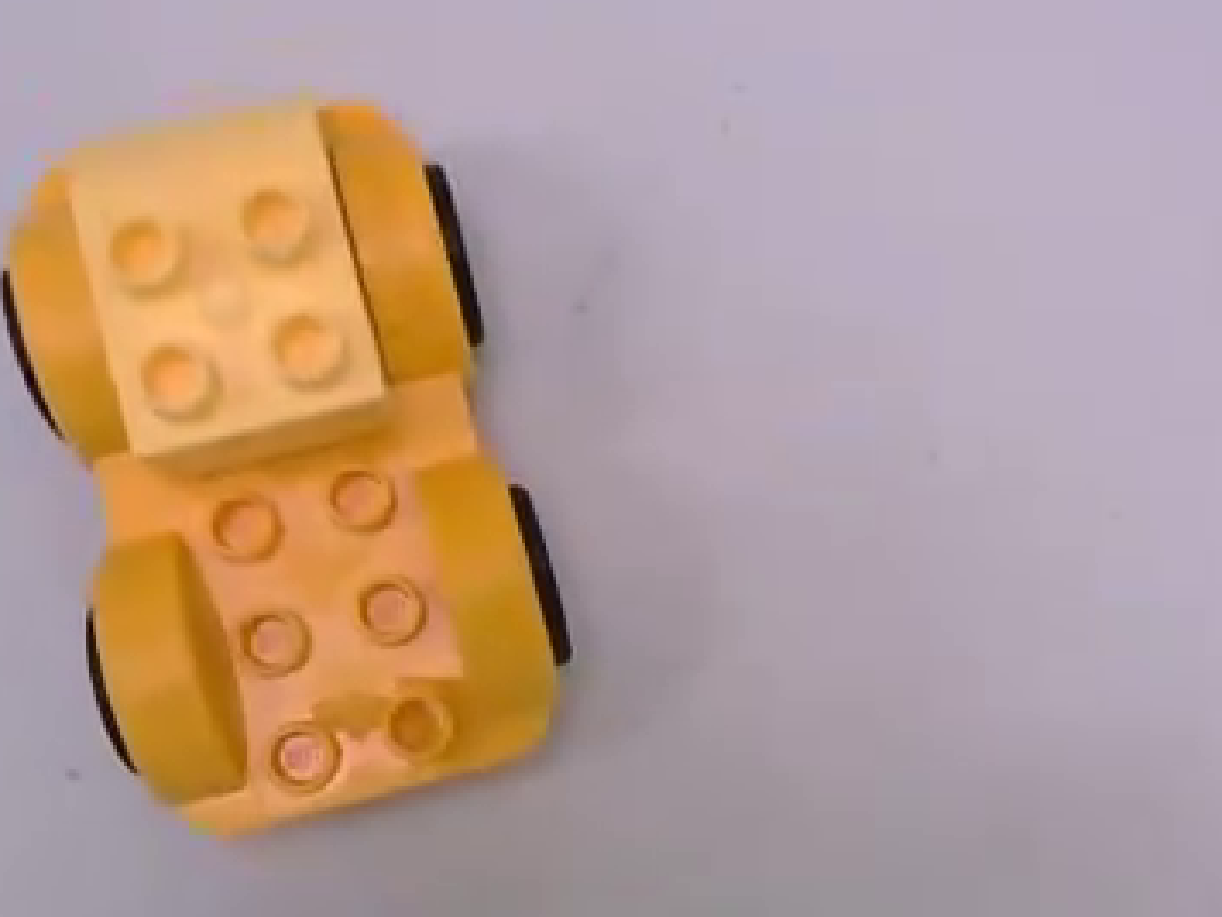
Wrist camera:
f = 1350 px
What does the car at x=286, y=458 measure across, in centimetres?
5.1 centimetres
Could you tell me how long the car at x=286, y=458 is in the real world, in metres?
0.091 metres
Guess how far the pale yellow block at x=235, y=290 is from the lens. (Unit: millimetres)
165 millimetres
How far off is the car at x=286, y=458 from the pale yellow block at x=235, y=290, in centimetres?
2.6 centimetres
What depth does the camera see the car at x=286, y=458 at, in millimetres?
182 millimetres
